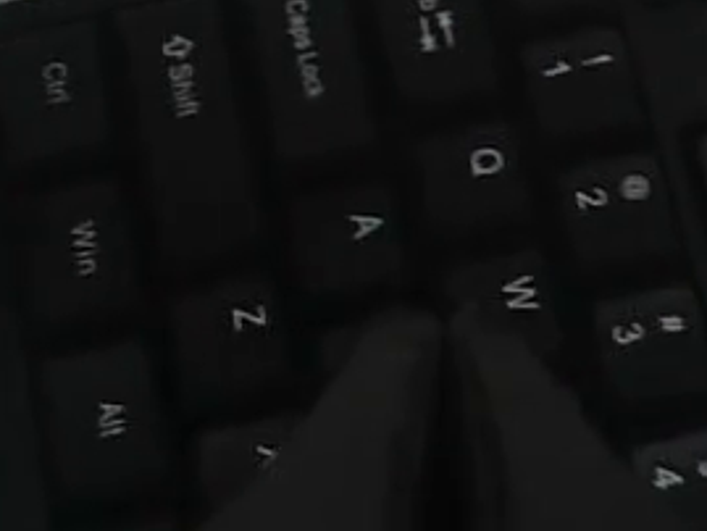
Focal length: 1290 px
Measured from the camera, the keyboard at (195, 190) is 18.9 cm away.
distance from the spot at pixel (421, 235) to the keyboard at (195, 190) is roughly 3.4 cm
A straight line from the spot at pixel (437, 343) to the spot at pixel (650, 135) would be 8.7 cm long.
The distance between the lens and the spot at pixel (51, 337) is 19.1 cm.
